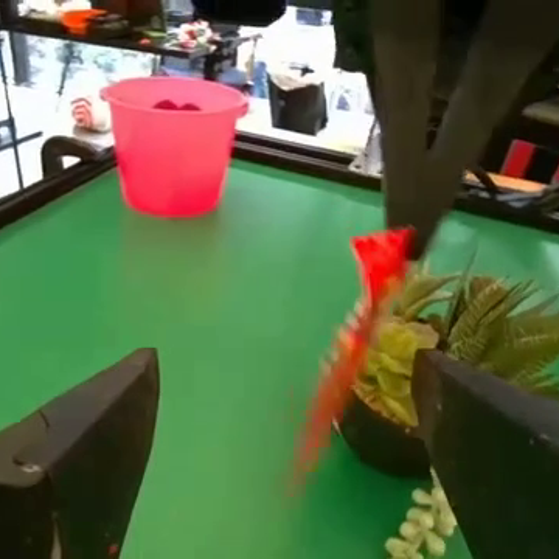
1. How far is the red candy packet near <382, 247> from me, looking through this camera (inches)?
5.0 inches.
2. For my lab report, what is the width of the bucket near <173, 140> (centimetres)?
11.9 centimetres.
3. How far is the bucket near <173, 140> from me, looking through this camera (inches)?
19.0 inches.
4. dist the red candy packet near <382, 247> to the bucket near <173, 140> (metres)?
0.387 metres.
